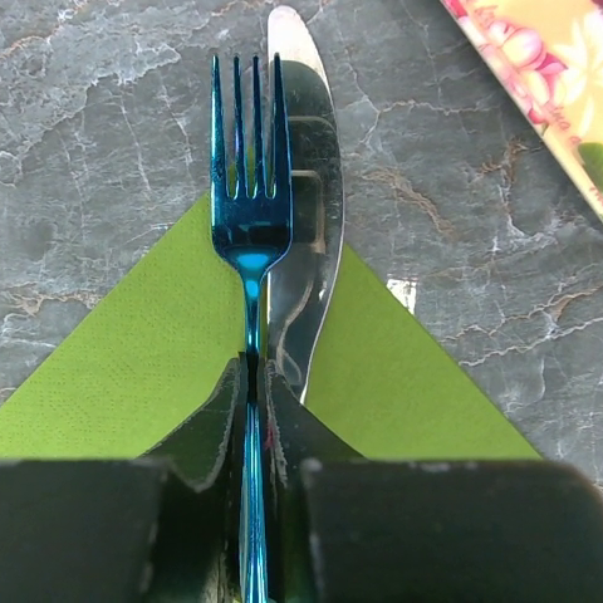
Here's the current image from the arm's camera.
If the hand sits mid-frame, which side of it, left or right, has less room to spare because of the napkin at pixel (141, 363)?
Left.
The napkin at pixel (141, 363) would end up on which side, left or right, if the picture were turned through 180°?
Right.
